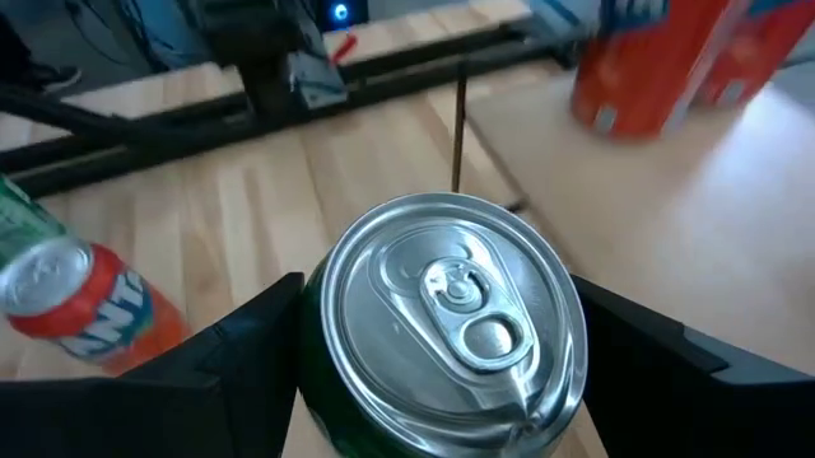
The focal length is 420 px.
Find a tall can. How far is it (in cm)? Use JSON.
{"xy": [442, 363], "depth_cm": 7.9}
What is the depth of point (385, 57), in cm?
54.0
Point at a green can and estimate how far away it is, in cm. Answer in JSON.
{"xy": [29, 224], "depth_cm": 33.3}
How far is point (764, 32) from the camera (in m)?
0.22
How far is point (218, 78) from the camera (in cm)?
56.7
